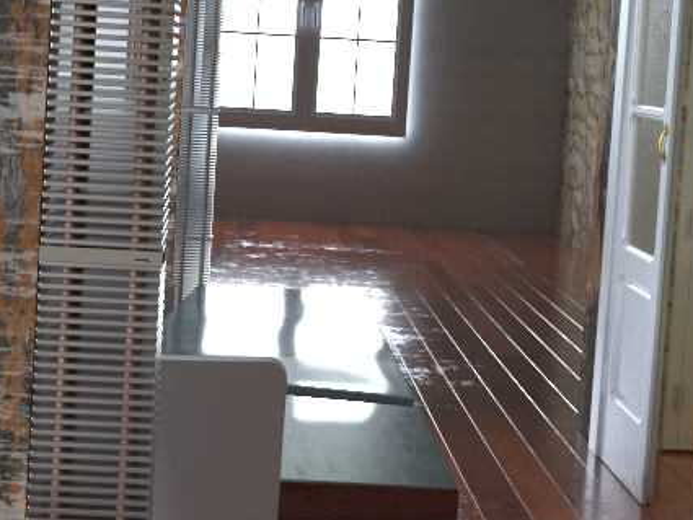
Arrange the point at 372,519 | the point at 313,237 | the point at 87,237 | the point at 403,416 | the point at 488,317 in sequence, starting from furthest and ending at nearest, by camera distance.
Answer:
the point at 313,237 → the point at 488,317 → the point at 403,416 → the point at 372,519 → the point at 87,237

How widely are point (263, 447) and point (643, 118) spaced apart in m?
3.07

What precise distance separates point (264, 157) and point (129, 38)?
9.76 m

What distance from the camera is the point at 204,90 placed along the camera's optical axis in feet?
14.4

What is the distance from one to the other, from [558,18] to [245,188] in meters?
2.74

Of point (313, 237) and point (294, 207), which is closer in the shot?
point (313, 237)

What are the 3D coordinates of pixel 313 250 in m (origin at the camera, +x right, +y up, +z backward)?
(-0.21, 0.07, -9.46)

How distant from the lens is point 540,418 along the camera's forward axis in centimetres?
540

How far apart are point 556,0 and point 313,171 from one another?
228 cm

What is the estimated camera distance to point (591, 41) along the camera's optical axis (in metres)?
10.4

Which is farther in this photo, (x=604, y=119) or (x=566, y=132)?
(x=566, y=132)

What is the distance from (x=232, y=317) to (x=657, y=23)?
6.05 ft

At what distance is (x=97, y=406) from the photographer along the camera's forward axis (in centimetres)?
137

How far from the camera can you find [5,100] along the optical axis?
4.36 feet

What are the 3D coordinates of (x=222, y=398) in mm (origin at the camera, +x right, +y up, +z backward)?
(-149, -165, -1749)

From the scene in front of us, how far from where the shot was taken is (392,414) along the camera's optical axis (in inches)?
102

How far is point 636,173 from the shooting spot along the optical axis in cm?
464

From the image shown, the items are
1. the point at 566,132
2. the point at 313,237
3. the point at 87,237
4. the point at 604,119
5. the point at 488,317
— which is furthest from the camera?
the point at 566,132

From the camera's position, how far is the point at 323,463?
7.38 feet

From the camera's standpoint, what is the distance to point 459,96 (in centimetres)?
1108

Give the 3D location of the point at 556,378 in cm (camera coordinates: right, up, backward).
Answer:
(87, -49, -608)

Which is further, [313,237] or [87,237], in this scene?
[313,237]

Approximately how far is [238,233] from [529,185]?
8.19ft
